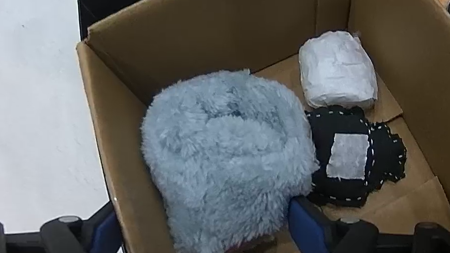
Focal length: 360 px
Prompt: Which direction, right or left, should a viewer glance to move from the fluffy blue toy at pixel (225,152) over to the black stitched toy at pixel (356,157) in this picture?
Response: right

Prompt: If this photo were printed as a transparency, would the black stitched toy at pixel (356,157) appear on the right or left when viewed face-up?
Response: right

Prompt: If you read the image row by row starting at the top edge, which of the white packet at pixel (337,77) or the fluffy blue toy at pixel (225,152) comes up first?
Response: the white packet

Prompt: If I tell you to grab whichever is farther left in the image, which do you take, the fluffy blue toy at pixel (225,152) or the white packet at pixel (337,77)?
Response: the fluffy blue toy

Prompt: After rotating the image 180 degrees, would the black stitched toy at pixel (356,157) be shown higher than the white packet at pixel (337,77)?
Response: yes

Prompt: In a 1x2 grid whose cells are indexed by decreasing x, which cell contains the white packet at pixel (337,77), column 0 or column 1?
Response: column 0

